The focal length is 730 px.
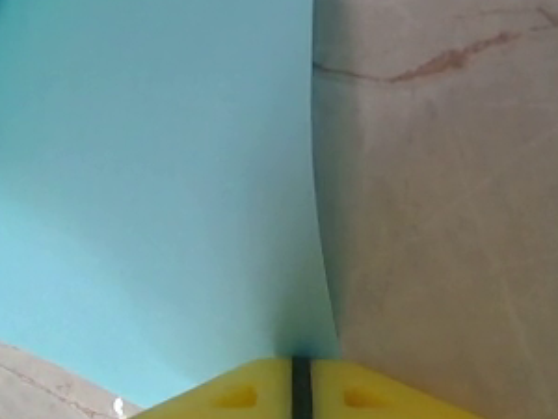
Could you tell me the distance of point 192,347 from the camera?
0.335 ft

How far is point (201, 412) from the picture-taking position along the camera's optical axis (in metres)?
0.08

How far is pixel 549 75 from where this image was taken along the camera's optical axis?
0.06 metres

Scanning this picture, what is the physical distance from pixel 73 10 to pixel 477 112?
0.05 meters

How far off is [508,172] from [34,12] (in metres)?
0.06

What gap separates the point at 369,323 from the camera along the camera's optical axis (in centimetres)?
8.7

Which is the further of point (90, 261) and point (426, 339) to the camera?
point (90, 261)

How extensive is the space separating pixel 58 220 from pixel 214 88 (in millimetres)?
36

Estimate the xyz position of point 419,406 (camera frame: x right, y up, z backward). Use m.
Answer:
(0.015, -0.020, -0.078)

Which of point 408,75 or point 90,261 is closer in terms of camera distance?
point 408,75

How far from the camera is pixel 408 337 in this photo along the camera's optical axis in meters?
0.09

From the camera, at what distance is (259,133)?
0.08 m

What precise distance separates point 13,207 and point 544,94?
0.250ft

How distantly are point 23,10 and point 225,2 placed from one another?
30 millimetres

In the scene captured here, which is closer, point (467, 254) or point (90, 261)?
point (467, 254)

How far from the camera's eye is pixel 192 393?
82 mm

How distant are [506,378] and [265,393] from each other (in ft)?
0.09

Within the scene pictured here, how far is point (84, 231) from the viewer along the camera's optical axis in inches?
4.01

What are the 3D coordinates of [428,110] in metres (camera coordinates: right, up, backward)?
(0.015, 0.010, -0.071)

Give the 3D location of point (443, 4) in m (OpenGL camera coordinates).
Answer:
(0.015, 0.019, -0.065)

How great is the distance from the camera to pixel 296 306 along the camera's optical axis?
0.09 m
